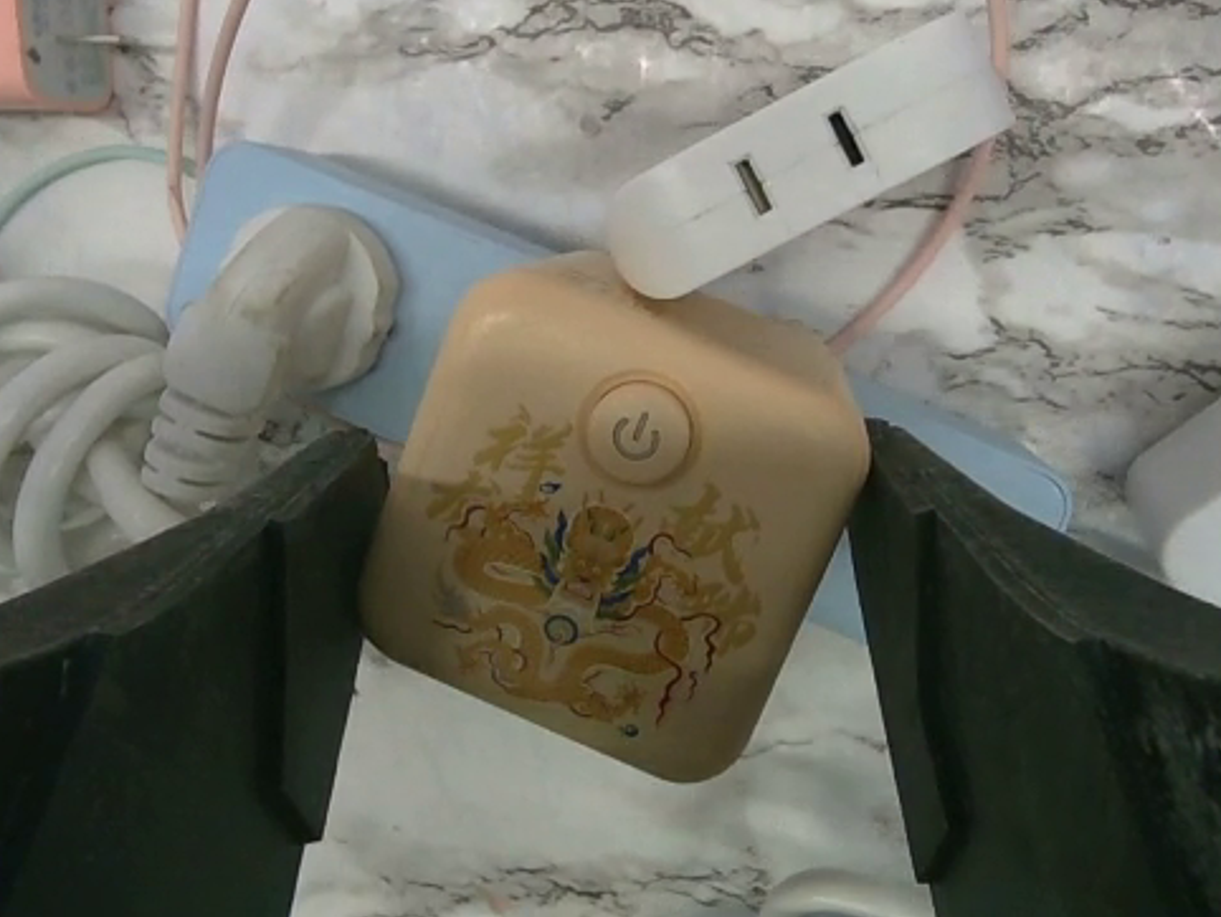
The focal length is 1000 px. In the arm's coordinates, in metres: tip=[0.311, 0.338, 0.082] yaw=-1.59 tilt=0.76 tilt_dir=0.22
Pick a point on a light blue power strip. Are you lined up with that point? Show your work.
Light blue power strip: pixel (444, 254)
Where the gripper would land if it went straight down: (617, 455)
Offset right in the picture ≈ -0.043 m
Offset up in the picture ≈ 0.027 m
Picture right, in the arm's axes = (cos(yaw), sin(yaw)) = (cos(-1.59), sin(-1.59)) = (-0.019, -1.000)
Picture up, in the arm's axes = (-sin(yaw), cos(yaw)) = (1.000, -0.019)
Move = offset right × picture right + offset up × picture up = -0.043 × (-0.019, -1.000) + 0.027 × (1.000, -0.019) = (0.028, 0.042) m
Goal = tip + move = (0.311, 0.338) + (0.028, 0.042) = (0.339, 0.380) m
Length of the move = √(0.028² + 0.042²) = 0.050 m
Lined up (within 0.02 m)? 0.050 ≥ 0.02, so no
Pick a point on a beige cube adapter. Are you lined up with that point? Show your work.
Beige cube adapter: pixel (632, 472)
Where the gripper would land if it went straight down: (617, 455)
Offset right in the picture ≈ 0.010 m
Offset up in the picture ≈ 0.006 m
Picture right, in the arm's axes = (cos(yaw), sin(yaw)) = (cos(-1.59), sin(-1.59)) = (-0.019, -1.000)
Picture up, in the arm's axes = (-sin(yaw), cos(yaw)) = (1.000, -0.019)
Move = offset right × picture right + offset up × picture up = 0.010 × (-0.019, -1.000) + 0.006 × (1.000, -0.019) = (0.006, -0.010) m
Goal = tip + move = (0.311, 0.338) + (0.006, -0.010) = (0.317, 0.328) m
Length of the move = √(0.006² + (-0.010)²) = 0.012 m
Lined up (within 0.02 m)? 0.012 < 0.02, so yes
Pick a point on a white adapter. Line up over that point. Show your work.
White adapter: pixel (918, 102)
Where the gripper would land if it went straight down: (617, 455)
Offset right in the picture ≈ 0.042 m
Offset up in the picture ≈ 0.049 m
Picture right, in the arm's axes = (cos(yaw), sin(yaw)) = (cos(-1.59), sin(-1.59)) = (-0.019, -1.000)
Picture up, in the arm's axes = (-sin(yaw), cos(yaw)) = (1.000, -0.019)
Move = offset right × picture right + offset up × picture up = 0.042 × (-0.019, -1.000) + 0.049 × (1.000, -0.019) = (0.048, -0.043) m
Goal = tip + move = (0.311, 0.338) + (0.048, -0.043) = (0.359, 0.295) m
Length of the move = √(0.048² + (-0.043)²) = 0.064 m
Lined up to begin with (within 0.02 m)? 0.064 ≥ 0.02, so no
